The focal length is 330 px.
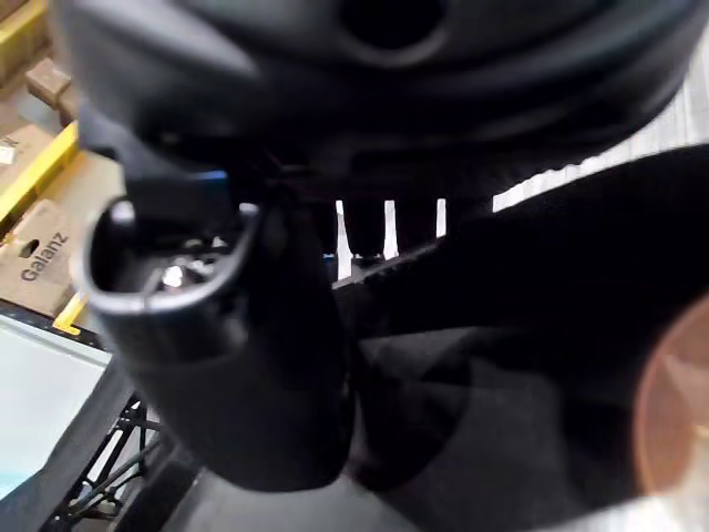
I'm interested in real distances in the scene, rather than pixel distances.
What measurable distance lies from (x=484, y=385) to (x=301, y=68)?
78mm

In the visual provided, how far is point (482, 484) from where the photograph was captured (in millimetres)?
75

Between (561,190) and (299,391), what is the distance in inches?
3.76

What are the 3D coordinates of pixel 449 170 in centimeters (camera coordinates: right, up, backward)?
(1.7, 1.9, -6.3)

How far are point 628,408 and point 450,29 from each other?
3.46 inches

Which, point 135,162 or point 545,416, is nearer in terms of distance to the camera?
point 135,162

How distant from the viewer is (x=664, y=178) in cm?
9.7

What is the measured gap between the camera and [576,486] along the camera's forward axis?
0.079 meters

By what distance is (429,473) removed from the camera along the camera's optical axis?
0.266ft

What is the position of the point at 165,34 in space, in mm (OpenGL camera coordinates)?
(-24, 29, -40)

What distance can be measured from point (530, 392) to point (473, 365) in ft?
0.053

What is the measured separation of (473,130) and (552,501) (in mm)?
87

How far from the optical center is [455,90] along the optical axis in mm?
47

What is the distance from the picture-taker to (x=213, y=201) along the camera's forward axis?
0.051m

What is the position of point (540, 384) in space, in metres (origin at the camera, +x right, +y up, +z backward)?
(0.044, -0.028, -0.084)

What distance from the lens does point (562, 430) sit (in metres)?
0.084

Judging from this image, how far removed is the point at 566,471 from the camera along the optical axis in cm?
8.1

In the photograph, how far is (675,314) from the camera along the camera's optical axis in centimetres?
8.2

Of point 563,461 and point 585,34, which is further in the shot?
point 563,461

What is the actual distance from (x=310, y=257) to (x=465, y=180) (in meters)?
0.035
